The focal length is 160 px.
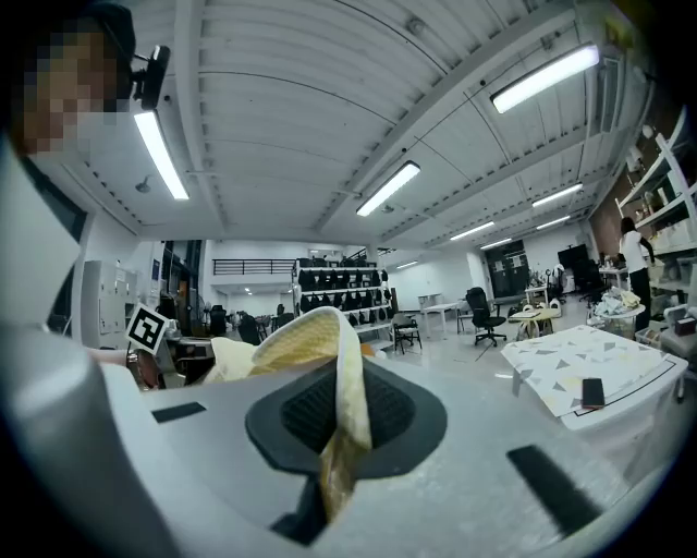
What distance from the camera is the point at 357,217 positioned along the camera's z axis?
133.55 inches

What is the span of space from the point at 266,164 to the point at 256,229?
5.469ft

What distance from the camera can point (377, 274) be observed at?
11.912 feet

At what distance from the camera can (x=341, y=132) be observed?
56.89 inches

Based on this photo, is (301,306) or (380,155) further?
(301,306)

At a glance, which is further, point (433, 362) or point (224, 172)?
point (433, 362)

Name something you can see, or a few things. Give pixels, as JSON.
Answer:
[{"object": "cloth", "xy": [342, 426]}]

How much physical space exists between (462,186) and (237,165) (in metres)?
3.593

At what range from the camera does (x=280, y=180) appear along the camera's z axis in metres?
2.010

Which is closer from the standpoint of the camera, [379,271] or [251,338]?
[251,338]

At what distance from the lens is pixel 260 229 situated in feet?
10.088

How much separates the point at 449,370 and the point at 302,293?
2.650 m

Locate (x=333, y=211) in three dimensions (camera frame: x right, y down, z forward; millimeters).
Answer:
(-289, -1079, 2794)

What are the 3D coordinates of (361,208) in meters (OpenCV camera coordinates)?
(0.168, -0.987, 2.420)

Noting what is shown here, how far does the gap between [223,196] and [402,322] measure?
4130 mm

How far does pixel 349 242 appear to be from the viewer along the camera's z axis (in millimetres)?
4039

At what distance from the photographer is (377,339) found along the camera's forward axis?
156.50 inches

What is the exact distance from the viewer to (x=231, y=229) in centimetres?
278.3
